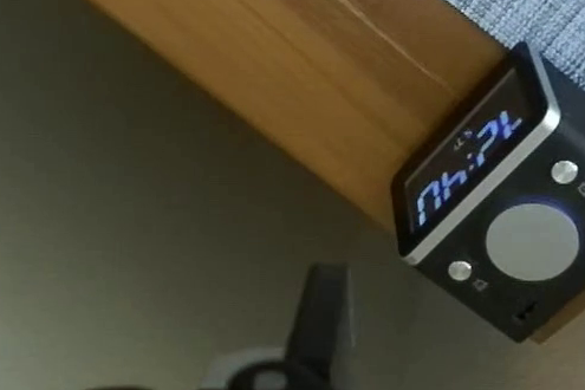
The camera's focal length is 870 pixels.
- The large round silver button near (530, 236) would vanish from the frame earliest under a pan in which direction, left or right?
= left
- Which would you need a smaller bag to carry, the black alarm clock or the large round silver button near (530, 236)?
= the large round silver button
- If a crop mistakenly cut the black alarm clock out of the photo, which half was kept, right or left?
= left
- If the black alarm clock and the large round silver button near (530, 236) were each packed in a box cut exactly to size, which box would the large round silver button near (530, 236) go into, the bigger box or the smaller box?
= the smaller box
